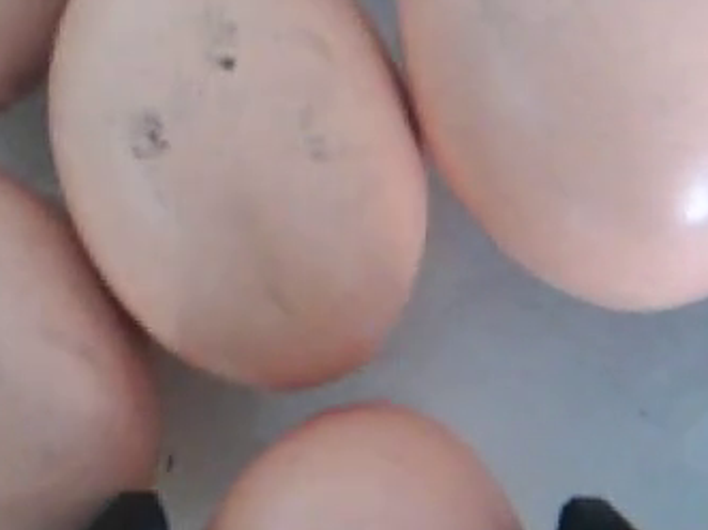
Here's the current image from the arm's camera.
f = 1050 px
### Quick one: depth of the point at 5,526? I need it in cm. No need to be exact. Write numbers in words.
Twelve centimetres.

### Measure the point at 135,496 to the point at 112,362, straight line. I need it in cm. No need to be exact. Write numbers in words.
Two centimetres.

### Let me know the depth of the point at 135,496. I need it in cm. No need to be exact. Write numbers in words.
Eleven centimetres.

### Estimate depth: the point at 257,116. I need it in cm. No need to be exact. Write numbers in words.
Eleven centimetres.

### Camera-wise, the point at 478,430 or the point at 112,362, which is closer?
The point at 112,362.

